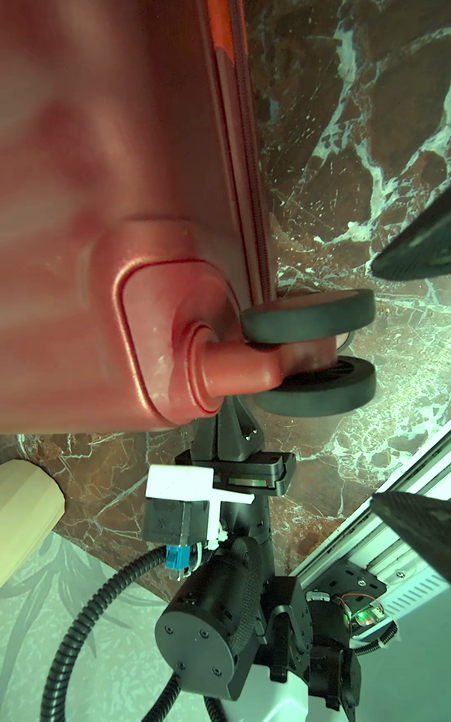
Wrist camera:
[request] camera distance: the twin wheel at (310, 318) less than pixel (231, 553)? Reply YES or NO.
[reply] YES
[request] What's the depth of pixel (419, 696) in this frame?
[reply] 43.7 centimeters
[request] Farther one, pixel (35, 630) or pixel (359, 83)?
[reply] pixel (35, 630)
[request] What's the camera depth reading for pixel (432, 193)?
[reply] 27.6 centimeters
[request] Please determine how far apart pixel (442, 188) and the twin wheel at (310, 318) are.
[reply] 25.2 centimeters
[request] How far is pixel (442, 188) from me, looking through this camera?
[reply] 27.4 centimeters
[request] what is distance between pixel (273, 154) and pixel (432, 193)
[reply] 14.0 centimeters
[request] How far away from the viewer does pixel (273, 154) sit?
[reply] 30.2 centimeters
